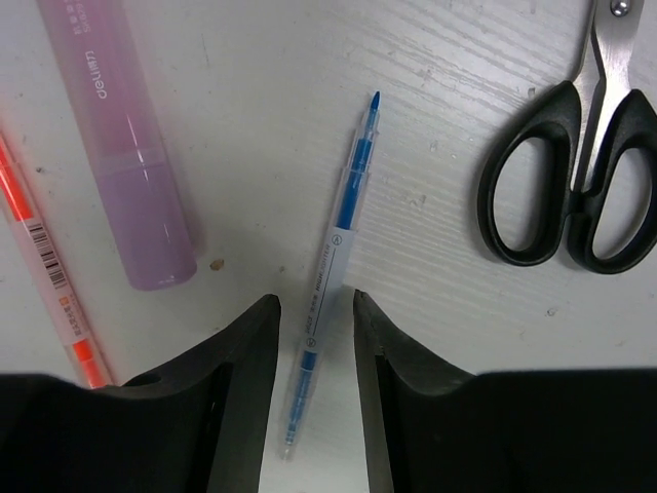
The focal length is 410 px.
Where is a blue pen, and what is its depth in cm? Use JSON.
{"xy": [336, 247], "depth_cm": 14.8}
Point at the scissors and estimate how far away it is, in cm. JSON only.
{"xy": [591, 118], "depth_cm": 13.3}
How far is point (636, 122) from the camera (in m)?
0.131
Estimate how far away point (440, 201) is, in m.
0.144
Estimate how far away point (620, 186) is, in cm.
14.2
